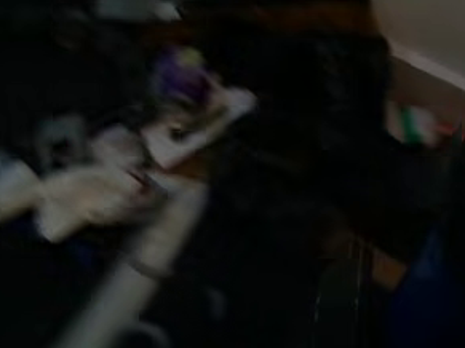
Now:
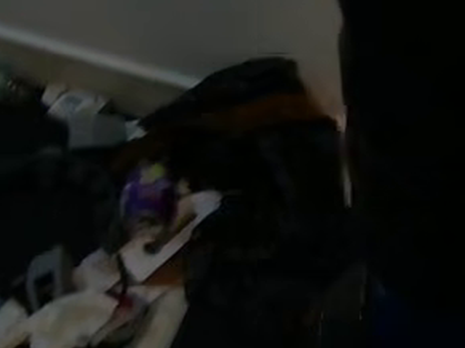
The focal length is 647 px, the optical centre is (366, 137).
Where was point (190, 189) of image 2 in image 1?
[222, 83]
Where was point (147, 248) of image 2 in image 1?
[173, 134]
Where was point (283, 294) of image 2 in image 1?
[311, 207]
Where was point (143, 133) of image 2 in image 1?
[177, 15]
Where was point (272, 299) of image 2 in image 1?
[299, 210]
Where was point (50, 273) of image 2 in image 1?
[66, 140]
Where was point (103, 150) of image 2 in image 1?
[131, 25]
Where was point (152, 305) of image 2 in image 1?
[171, 195]
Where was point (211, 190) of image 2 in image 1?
[245, 89]
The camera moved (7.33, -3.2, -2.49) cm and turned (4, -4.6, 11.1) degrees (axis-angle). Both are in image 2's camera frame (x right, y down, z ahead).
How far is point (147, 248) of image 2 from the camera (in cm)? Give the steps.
Same point in image 1: (173, 134)
Lens distortion: small
Without the rotation = (173, 134) rotated by (-4, 4.6, -11.1) degrees = (235, 210)
Parallax in x = 235 − 147 = 88 px
Pixels from centre = 235 − 366 = -131 px
Depth = (focal length × move right − pixels from centre × move ahead) ÷ parallax = (647 × 7.33 − (-131) × (-2.49)) ÷ 88 = (4742.51 − 326.19) ÷ 88 = 4416.32 ÷ 88 = 50.2 cm
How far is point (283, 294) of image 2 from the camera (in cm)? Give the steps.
Same point in image 1: (311, 207)
Lens distortion: small
Without the rotation = (311, 207) rotated by (-4, 4.6, -11.1) degrees = (381, 257)
Parallax in x = 381 − 283 = 98 px
Pixels from centre = 381 − 366 = 15 px
Depth = (focal length × move right − pixels from centre × move ahead) ÷ parallax = (647 × 7.33 − 15 × (-2.49)) ÷ 98 = (4742.51 − (-37.35)) ÷ 98 = 4779.86 ÷ 98 = 48.8 cm
